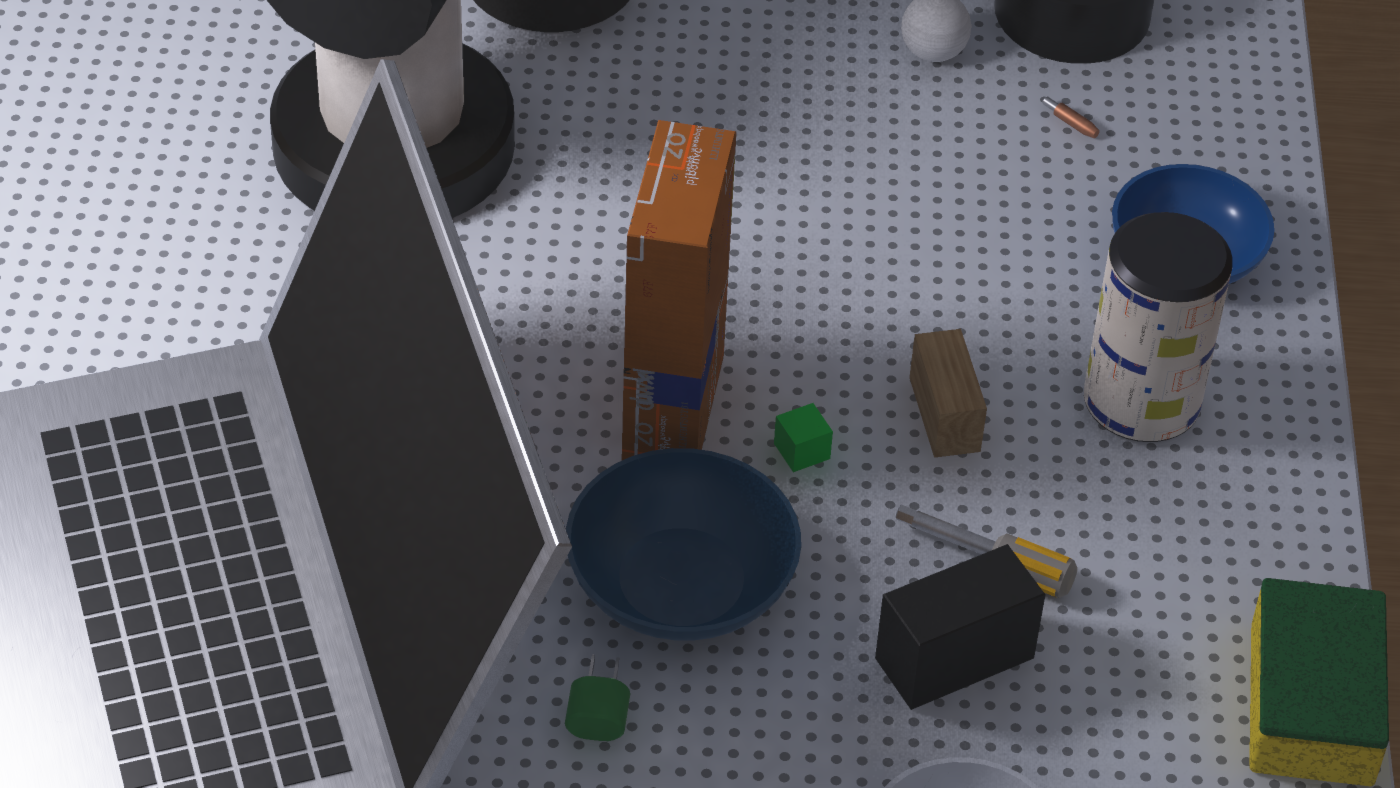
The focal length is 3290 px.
- How far would I have to move to get from the block at column 947, row 393 to the can at column 1157, row 326 in a straight line (metres)?
= 0.12
- How far would I have to move to get from the charger at column 597, row 706 to the laptop at column 281, row 521 in a straight line (metres)?
= 0.21
- How far would I have to move to get from the spot at column 177, row 495 to the spot at column 692, row 347 in a straight line (metres)?
= 0.29
